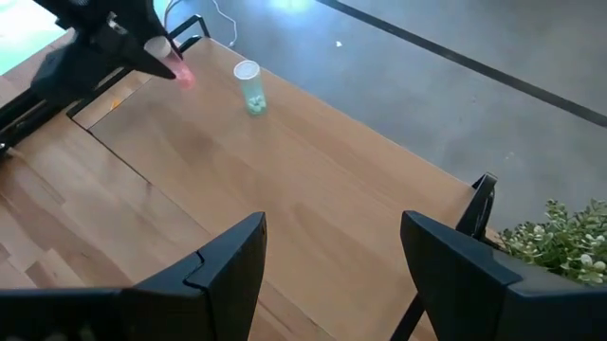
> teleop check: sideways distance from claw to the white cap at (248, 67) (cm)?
7.5 left
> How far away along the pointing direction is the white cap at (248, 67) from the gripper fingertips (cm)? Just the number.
24.0
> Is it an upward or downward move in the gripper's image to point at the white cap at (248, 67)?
up
